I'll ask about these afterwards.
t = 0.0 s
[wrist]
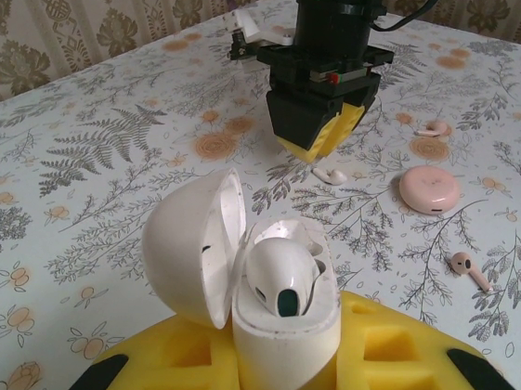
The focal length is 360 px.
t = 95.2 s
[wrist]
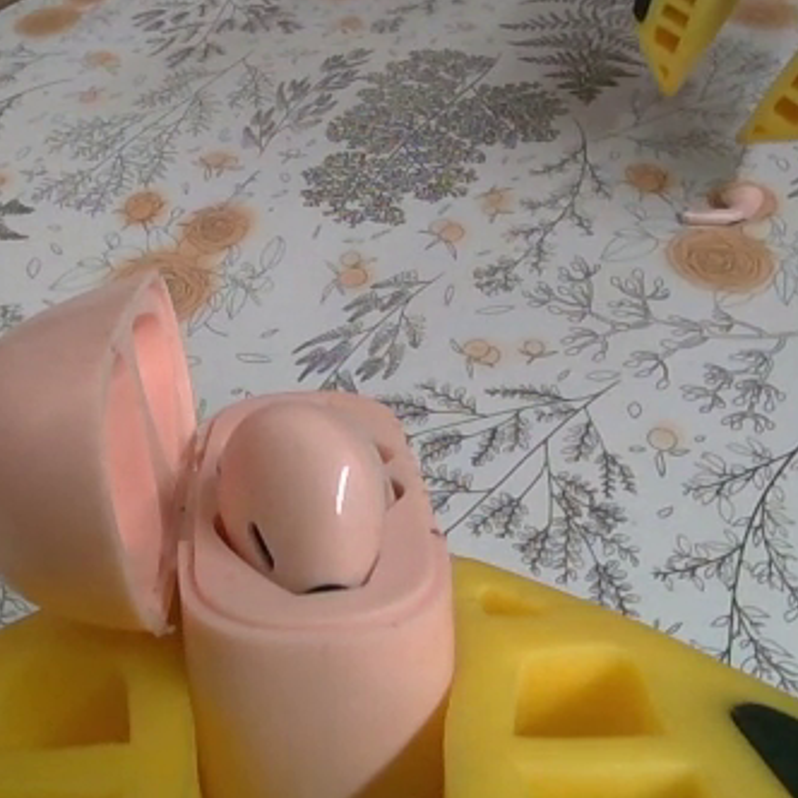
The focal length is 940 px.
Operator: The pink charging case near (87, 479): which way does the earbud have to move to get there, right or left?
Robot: left
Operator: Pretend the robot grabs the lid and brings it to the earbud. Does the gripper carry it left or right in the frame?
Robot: right
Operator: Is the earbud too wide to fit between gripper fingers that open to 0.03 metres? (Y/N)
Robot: N
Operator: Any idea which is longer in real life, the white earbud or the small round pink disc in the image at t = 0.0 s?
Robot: small round pink disc
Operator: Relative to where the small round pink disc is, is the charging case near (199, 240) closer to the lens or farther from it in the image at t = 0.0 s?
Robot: closer
